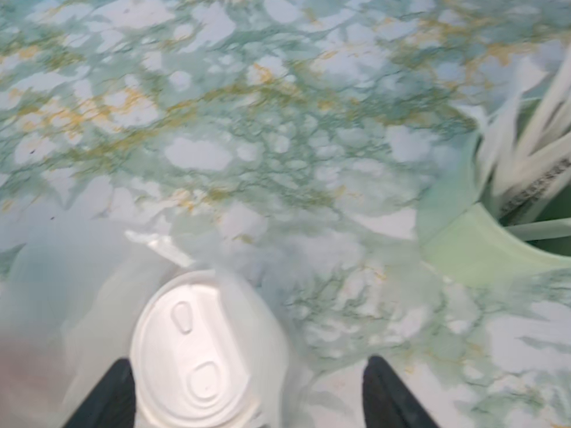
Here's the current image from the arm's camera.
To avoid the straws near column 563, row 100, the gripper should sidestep left.
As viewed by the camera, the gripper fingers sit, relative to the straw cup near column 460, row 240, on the left.
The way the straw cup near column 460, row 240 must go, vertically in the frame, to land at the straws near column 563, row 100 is up.
